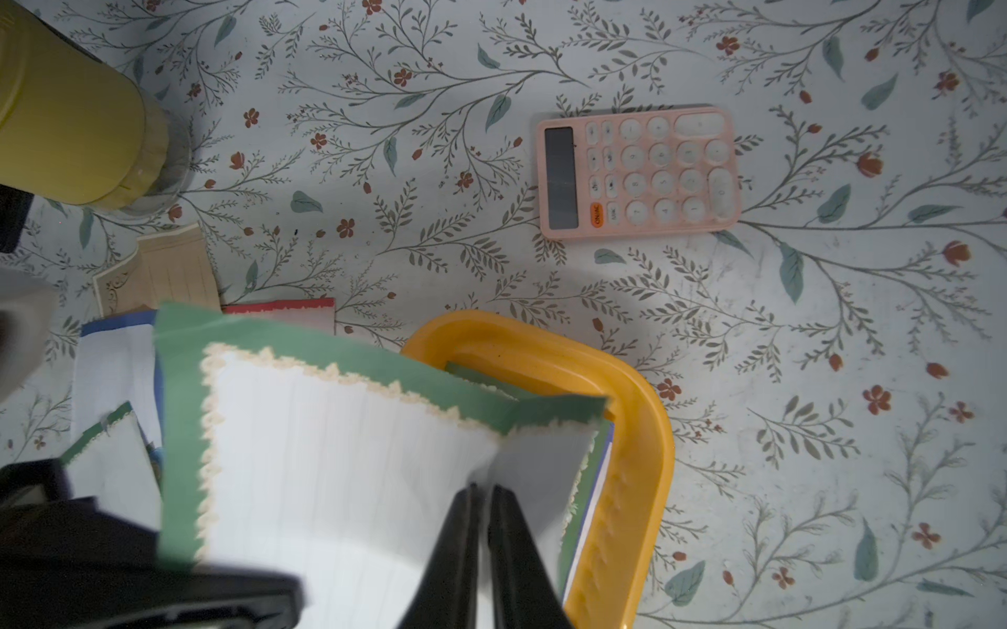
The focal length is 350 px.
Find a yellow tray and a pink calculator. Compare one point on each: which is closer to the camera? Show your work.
Yellow tray: at (617, 573), depth ≈ 19.8 cm
Pink calculator: at (634, 173), depth ≈ 25.7 cm
Depths: 19.8 < 25.7
Closer: yellow tray
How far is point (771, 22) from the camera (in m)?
0.269
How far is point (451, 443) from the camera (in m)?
0.096
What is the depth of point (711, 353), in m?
0.250
